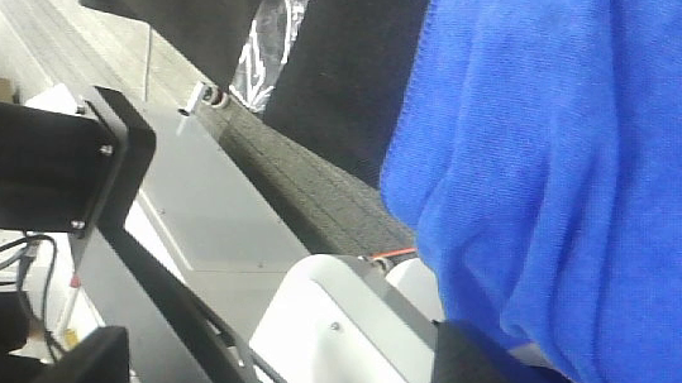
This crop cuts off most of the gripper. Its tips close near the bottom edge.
sideways and vertical correction to aim the gripper at the towel near (556,114)? (in metres)
Right 0.114 m and up 0.016 m.

What depth would a depth sensor at the camera report for the towel near (556,114)? (in metres)
Approximately 0.253 m.

